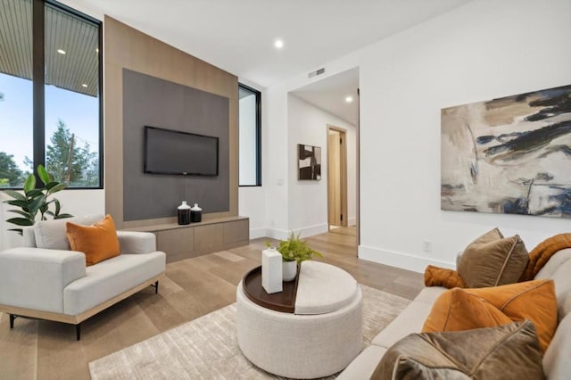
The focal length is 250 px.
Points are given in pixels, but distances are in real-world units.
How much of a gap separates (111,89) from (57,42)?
683 mm

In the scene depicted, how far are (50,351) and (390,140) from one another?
3.84 meters

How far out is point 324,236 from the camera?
5.26 meters

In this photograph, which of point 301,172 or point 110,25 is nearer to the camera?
point 110,25

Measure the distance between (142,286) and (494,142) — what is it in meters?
3.72

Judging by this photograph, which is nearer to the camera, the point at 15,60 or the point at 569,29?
the point at 569,29

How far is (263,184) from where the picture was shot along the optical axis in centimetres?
532

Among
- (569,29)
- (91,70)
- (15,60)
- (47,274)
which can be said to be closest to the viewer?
(47,274)

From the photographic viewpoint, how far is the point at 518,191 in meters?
2.45

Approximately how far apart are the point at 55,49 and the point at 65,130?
0.94 m

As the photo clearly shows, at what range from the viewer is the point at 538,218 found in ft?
7.82

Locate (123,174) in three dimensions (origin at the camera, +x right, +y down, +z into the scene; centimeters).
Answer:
(-217, -21, 336)

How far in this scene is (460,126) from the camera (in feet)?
9.07

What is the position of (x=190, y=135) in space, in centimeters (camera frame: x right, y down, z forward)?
(-154, -89, 404)

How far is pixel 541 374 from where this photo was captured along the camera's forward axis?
564mm

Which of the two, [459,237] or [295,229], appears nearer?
[459,237]

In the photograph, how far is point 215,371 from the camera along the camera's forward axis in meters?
1.47

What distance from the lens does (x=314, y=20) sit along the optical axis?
3135 mm

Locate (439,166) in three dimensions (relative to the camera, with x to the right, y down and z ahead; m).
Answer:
(1.82, -0.28, 2.95)

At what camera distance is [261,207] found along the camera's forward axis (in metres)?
5.27

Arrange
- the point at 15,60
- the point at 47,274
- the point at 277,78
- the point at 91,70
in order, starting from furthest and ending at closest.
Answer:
the point at 277,78
the point at 91,70
the point at 15,60
the point at 47,274

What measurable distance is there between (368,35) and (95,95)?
366 centimetres

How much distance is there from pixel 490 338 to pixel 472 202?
8.58 ft
